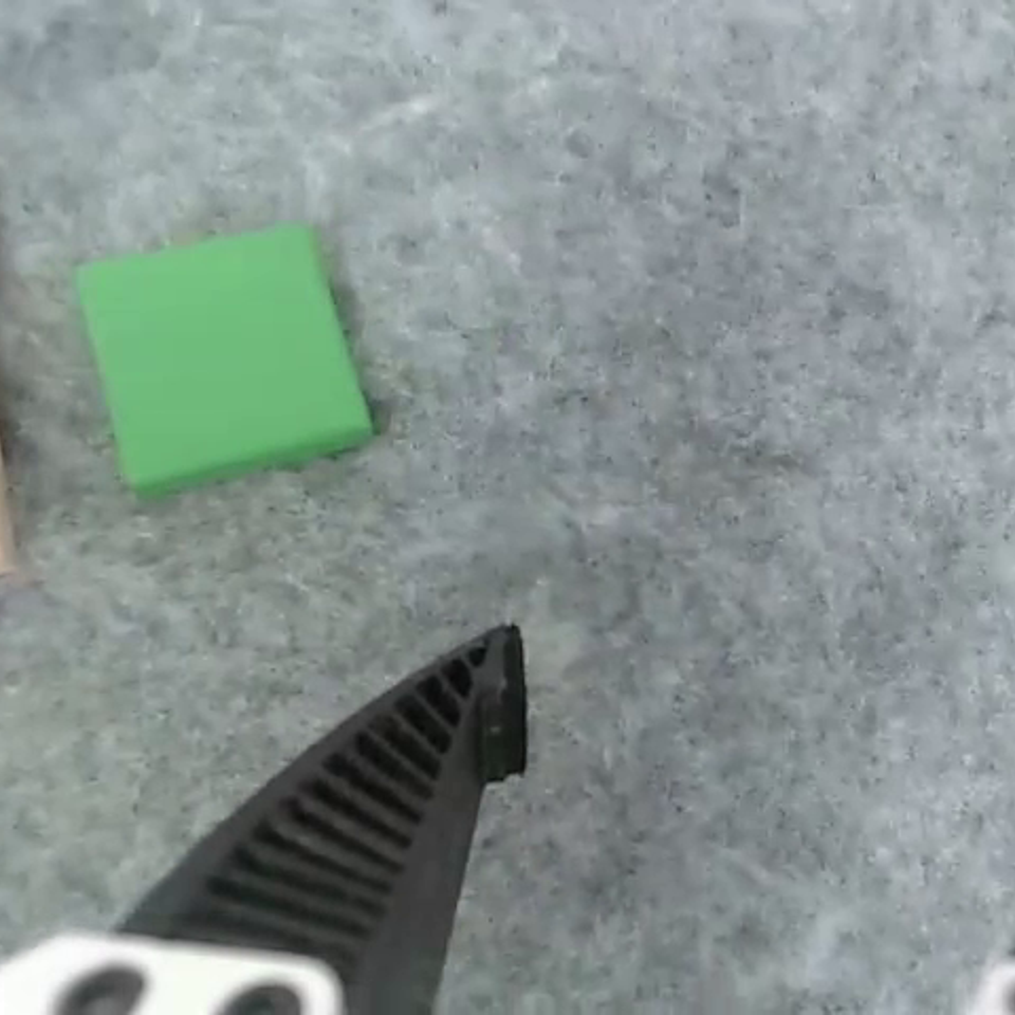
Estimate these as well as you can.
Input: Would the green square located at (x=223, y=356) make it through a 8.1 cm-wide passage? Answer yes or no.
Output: yes
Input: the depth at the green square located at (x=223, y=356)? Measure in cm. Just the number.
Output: 14.6
